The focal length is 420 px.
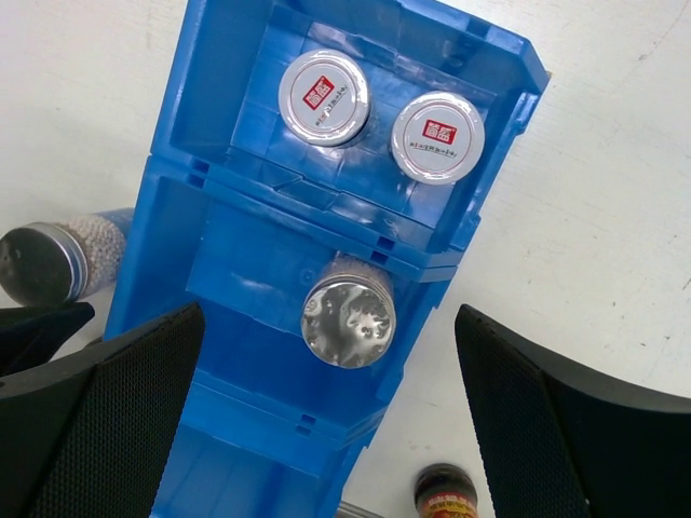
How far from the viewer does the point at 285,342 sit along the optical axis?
1.350 ft

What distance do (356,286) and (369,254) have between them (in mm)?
43

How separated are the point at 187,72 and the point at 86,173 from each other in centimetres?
20.5

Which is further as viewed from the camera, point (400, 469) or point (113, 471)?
point (400, 469)

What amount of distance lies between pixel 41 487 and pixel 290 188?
0.26m

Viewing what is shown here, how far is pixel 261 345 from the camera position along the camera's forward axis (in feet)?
1.28

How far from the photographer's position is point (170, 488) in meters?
0.39

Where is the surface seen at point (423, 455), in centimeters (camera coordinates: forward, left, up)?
(45.5, -8.4, -20.6)

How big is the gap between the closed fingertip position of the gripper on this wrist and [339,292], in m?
0.10

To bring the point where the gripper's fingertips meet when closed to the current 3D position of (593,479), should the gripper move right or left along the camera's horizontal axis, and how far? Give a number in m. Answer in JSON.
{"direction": "right", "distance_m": 0.046}

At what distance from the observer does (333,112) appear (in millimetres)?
279

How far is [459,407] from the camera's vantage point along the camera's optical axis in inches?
17.17

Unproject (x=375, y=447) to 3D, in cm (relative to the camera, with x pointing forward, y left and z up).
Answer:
(45.8, -3.2, -19.8)

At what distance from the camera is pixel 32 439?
70 mm

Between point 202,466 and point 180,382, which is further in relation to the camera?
point 202,466

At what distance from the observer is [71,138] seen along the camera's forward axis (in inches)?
15.72

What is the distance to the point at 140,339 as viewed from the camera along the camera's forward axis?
107 millimetres

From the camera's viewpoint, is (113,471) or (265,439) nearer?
(113,471)

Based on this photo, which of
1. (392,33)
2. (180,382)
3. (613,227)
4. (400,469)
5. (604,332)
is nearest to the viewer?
(180,382)

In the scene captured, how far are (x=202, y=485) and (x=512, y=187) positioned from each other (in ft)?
1.33

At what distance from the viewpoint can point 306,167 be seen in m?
0.38

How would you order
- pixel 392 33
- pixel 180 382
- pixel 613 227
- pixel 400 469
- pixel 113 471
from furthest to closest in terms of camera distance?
pixel 400 469 > pixel 613 227 > pixel 392 33 > pixel 180 382 > pixel 113 471

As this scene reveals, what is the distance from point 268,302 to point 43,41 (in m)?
0.31

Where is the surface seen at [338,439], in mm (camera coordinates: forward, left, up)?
(328, 6, -136)

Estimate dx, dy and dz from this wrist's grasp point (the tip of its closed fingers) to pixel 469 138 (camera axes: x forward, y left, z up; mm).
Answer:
(127, -87, 100)

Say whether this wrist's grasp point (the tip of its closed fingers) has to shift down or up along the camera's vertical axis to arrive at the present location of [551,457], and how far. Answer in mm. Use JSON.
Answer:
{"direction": "down", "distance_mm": 20}

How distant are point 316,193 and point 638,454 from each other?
29.6 cm
